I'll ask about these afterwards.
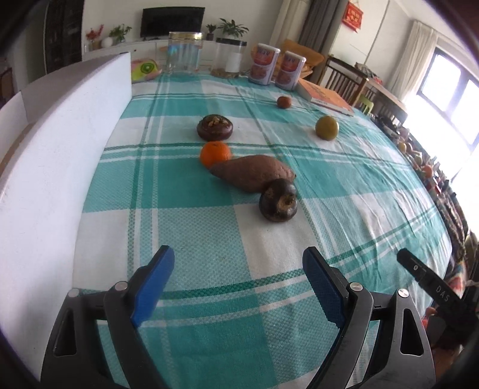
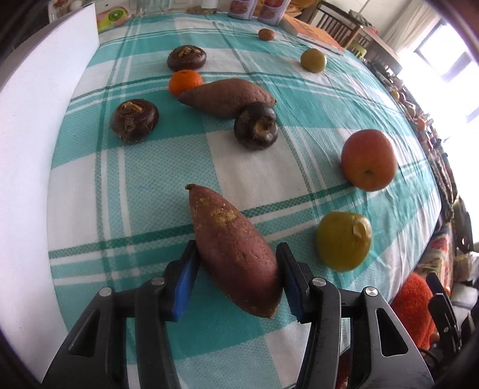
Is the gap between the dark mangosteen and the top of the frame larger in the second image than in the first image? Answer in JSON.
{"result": "no"}
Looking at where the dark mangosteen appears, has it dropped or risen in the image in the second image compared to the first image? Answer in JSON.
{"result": "risen"}
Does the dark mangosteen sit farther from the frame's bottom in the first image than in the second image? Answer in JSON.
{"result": "no"}
